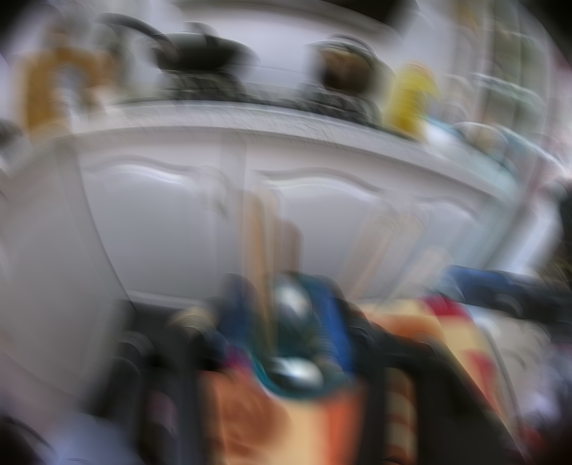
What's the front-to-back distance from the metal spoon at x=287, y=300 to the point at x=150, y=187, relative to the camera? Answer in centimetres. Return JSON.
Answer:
{"result_cm": 23.9}
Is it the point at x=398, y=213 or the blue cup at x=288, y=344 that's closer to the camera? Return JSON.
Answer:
{"result": "blue cup at x=288, y=344"}
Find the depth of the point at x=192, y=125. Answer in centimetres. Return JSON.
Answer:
{"result_cm": 33.9}
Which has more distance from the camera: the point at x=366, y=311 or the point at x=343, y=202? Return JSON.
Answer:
{"result": "point at x=343, y=202"}
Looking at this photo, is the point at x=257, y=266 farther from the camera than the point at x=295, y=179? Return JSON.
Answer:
{"result": false}
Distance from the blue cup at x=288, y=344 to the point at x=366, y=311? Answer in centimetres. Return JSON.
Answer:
{"result_cm": 21.0}
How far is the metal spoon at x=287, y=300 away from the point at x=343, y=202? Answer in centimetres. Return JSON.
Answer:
{"result_cm": 37.0}
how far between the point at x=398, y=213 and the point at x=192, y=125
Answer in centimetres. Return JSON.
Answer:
{"result_cm": 52.2}
